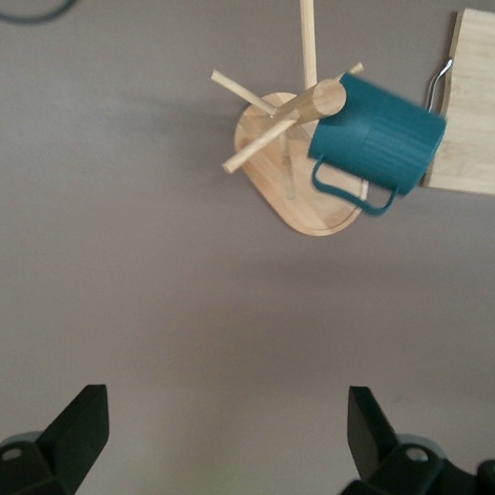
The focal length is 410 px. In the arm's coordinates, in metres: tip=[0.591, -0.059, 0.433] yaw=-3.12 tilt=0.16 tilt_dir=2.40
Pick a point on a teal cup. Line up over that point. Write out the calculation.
Teal cup: pixel (382, 139)
Where the gripper would land: (211, 241)
Gap right in the image: about 0.137 m
Gap up in the image: about 0.119 m
Image right, in the arm's axes = (cos(yaw), sin(yaw)) = (cos(-3.12), sin(-3.12)) = (-1.000, -0.022)
Image up, in the arm's axes = (-sin(yaw), cos(yaw)) = (0.022, -1.000)
Move = gap right * image right + gap up * image up = 0.137 * (-1.000, -0.022) + 0.119 * (0.022, -1.000) = (-0.134, -0.122) m
Target = tip + move = (0.591, -0.059) + (-0.134, -0.122) = (0.457, -0.181) m
Length of the move = sqrt((-0.134)^2 + (-0.122)^2) = 0.181 m
Lined up before moving (within 0.02 m)? 0.181 >= 0.02, so no
